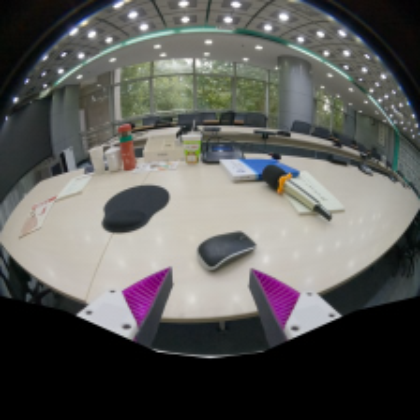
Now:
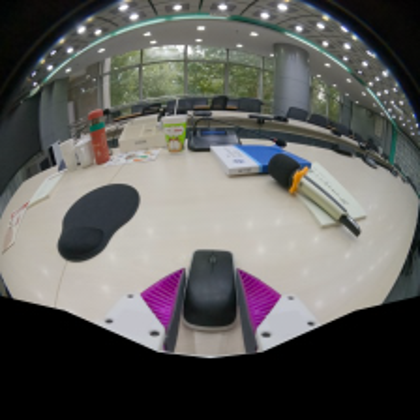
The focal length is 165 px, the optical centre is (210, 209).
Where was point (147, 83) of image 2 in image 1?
[156, 95]
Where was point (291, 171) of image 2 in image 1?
[278, 177]
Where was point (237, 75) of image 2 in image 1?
[244, 88]
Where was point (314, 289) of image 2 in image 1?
[289, 249]
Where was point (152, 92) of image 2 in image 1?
[162, 104]
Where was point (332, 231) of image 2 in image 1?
[308, 217]
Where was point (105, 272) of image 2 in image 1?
[149, 237]
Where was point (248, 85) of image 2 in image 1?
[255, 98]
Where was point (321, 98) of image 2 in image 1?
[327, 109]
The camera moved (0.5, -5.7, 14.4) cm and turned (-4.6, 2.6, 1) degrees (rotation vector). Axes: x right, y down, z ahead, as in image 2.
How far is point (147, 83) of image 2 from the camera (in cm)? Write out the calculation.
Same point in image 1: (156, 95)
Lens distortion: too large to triangulate
Estimated depth ≈ 351.0 cm
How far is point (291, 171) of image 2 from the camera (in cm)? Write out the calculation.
Same point in image 1: (278, 177)
Lens distortion: too large to triangulate
Estimated depth ≈ 32.7 cm
